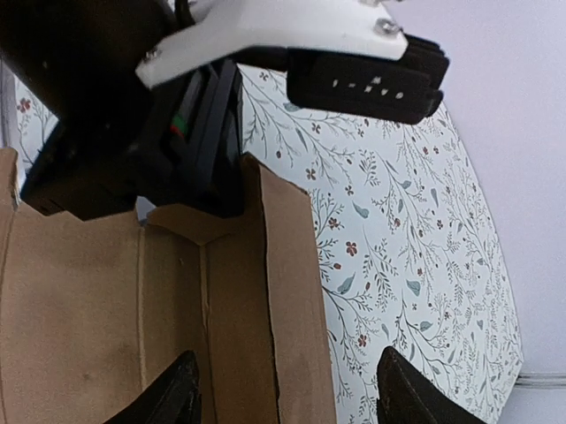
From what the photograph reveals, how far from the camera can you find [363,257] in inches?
13.15

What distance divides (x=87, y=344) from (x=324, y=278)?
0.223 m

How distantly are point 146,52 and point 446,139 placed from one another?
57.8 centimetres

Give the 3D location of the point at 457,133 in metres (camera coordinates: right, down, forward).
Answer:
(0.372, -0.164, 0.560)

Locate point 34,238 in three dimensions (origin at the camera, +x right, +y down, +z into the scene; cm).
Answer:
(-15.9, 1.8, 14.7)

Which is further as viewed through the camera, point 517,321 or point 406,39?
point 517,321

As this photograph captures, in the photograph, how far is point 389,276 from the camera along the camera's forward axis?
0.347 meters

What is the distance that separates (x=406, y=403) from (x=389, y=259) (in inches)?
11.92

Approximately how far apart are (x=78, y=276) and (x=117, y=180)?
14.0 cm

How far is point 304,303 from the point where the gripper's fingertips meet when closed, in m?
0.045

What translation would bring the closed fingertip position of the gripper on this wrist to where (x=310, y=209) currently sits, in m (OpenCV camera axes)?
(0.013, -0.053, 0.069)

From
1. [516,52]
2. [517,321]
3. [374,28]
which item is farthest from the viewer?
[517,321]

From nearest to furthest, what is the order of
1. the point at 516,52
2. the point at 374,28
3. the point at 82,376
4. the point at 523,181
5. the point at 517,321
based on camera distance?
1. the point at 374,28
2. the point at 82,376
3. the point at 516,52
4. the point at 523,181
5. the point at 517,321

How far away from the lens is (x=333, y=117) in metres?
0.367

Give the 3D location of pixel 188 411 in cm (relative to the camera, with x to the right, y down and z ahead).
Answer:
(-3.1, 6.5, 8.0)

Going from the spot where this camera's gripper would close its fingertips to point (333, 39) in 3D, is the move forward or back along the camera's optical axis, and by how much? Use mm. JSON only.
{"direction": "back", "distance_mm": 28}

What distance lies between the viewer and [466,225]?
0.481 meters

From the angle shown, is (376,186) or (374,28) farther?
(376,186)

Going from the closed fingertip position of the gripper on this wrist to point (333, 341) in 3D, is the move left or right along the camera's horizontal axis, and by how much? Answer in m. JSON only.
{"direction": "right", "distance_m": 0.050}

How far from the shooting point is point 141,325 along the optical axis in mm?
177

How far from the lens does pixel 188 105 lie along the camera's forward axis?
0.261 ft

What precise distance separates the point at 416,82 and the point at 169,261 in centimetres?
18.8

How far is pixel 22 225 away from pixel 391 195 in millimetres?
395

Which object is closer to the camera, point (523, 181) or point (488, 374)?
point (488, 374)

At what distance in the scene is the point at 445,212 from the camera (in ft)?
1.472

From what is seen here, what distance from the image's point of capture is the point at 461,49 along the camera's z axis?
1.606ft

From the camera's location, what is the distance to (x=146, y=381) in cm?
16.6
